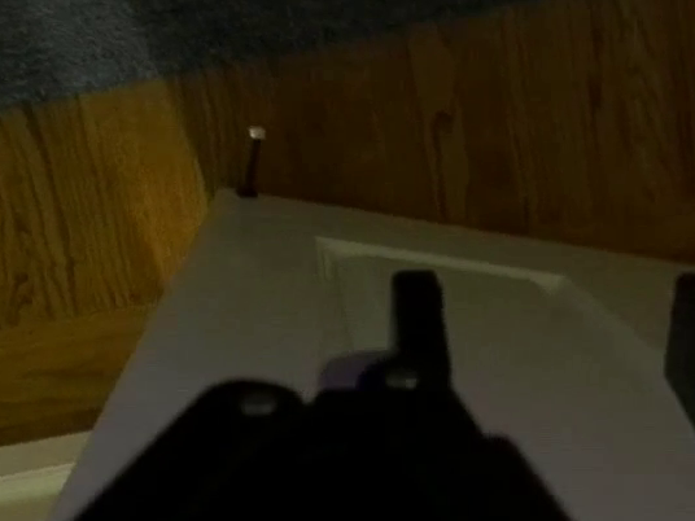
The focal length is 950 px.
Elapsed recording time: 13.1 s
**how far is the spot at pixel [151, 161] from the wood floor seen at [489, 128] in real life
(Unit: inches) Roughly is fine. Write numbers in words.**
sixteen inches

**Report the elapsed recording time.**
The elapsed recording time is 13.1 s.

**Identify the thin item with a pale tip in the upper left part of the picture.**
It looks like a door stop with a white tip.

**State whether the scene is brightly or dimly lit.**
Dimly lit

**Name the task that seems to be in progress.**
Possibly opening or closing a door

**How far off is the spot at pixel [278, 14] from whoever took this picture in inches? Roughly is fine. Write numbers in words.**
forty-two inches

